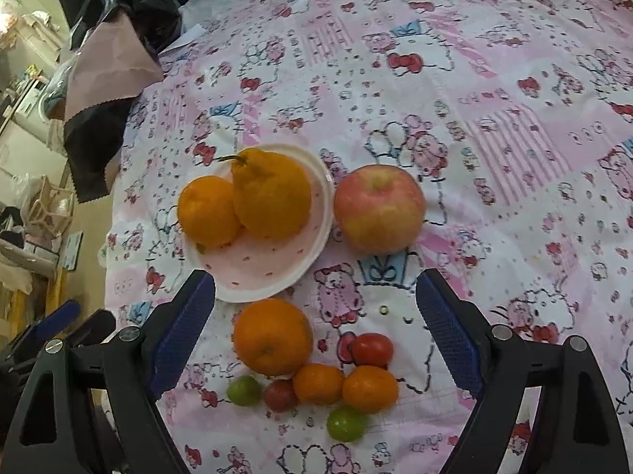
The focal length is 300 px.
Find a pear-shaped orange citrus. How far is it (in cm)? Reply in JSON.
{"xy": [272, 194], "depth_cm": 27.0}
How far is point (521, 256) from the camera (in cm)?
20.8
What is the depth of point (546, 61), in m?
0.27
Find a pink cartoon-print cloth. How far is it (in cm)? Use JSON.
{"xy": [495, 67], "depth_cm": 29.5}
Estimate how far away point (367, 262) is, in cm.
27.4
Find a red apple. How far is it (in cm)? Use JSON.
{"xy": [378, 209], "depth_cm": 23.0}
